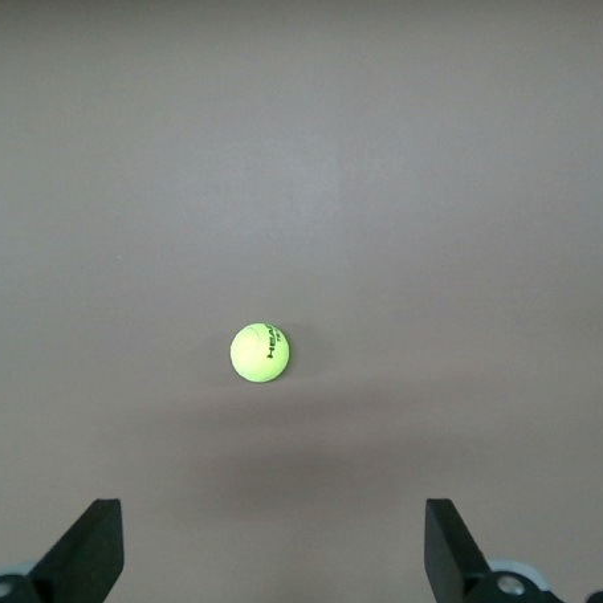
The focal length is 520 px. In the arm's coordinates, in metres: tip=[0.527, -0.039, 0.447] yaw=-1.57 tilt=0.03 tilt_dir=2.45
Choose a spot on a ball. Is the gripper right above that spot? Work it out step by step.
Ball: pixel (260, 353)
Where the gripper would land: (307, 323)
Gap right in the picture ≈ -0.050 m
Gap up in the picture ≈ -0.025 m
Picture right, in the arm's axes = (cos(yaw), sin(yaw)) = (cos(-1.57), sin(-1.57)) = (0.001, -1.000)
Picture up, in the arm's axes = (-sin(yaw), cos(yaw)) = (1.000, 0.001)
Move = gap right · picture right + gap up · picture up = -0.050 · (0.001, -1.000) + (-0.025) · (1.000, 0.001) = (-0.025, 0.050) m
Goal = tip + move = (0.527, -0.039) + (-0.025, 0.050) = (0.502, 0.011) m
Length of the move = √((-0.025)² + 0.050²) = 0.056 m
Lined up (within 0.02 m)? 0.056 ≥ 0.02, so no
